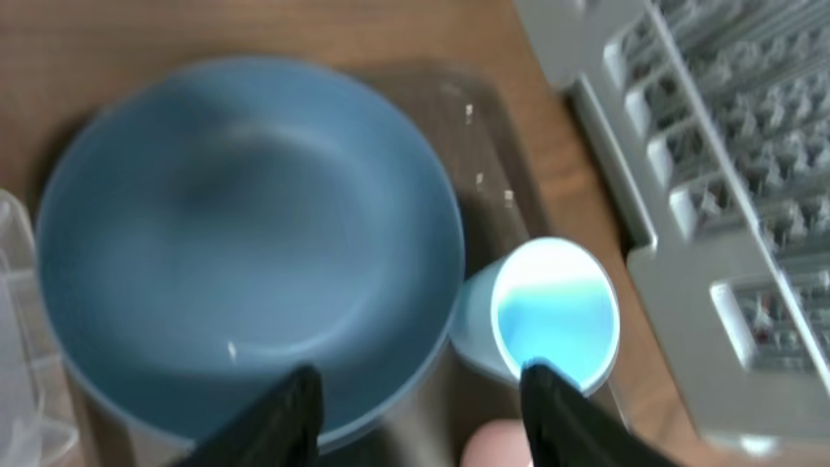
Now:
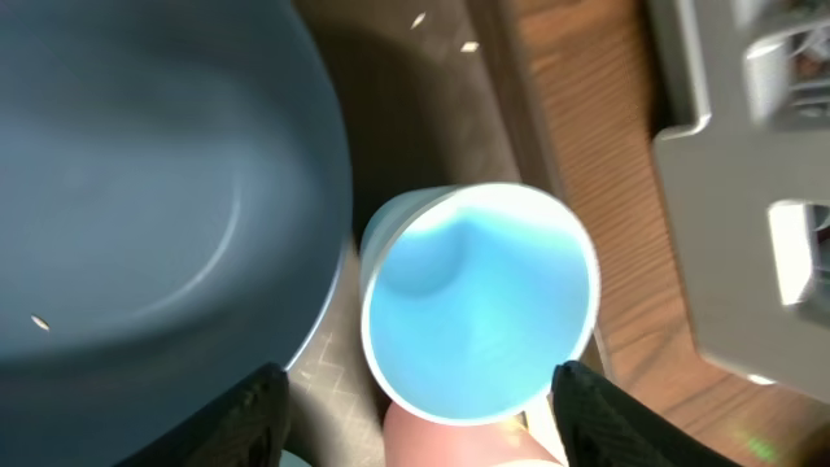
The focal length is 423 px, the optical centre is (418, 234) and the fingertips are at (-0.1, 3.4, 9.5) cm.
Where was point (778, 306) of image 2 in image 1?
[738, 366]
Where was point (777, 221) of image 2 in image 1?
[717, 299]
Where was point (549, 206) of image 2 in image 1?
[581, 261]
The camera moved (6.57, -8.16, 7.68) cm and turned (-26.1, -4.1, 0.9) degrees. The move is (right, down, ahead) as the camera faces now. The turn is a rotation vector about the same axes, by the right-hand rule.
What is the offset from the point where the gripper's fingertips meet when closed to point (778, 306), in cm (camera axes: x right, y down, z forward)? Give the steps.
In image 1: (738, 366)
Lens distortion: small
Without the rotation = (738, 366) rotated by (26.1, 4.1, -0.9) degrees = (777, 165)
Parallax in y = 165 - 306 = -141 px
Pixels from centre = 165 - 234 = -69 px
Depth = (focal length * move down - pixels from centre * move ahead) / parallax = (423 * (-8.16) - (-69) * 7.68) / (-141) = (-3451.68 - (-529.92)) / (-141) = -2921.76 / (-141) = 20.7 cm
Right of the camera ~ 17.9 cm
Down from the camera ~ 3.6 cm
From the fingertips = (right, down, depth) - fingertips = (17.9, 3.6, 20.7) - (-0.1, 3.4, 9.5) = (18.0, 0.2, 11.2) cm
Would closing now pinch that exact spot? no
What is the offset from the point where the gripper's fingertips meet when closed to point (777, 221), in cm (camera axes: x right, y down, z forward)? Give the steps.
In image 1: (717, 299)
Lens distortion: small
Without the rotation = (717, 299) rotated by (26.1, 4.1, -0.9) degrees = (778, 94)
Parallax in y = 94 - 221 = -127 px
Pixels from centre = 94 - 234 = -140 px
Depth = (focal length * move down - pixels from centre * move ahead) / parallax = (423 * (-8.16) - (-140) * 7.68) / (-127) = (-3451.68 - (-1075.2)) / (-127) = -2376.48 / (-127) = 18.7 cm
Right of the camera ~ 16.1 cm
Down from the camera ~ -0.6 cm
From the fingertips = (right, down, depth) - fingertips = (16.1, -0.6, 18.7) - (-0.1, 3.4, 9.5) = (16.2, -4.0, 9.2) cm
Would closing now pinch that exact spot? no
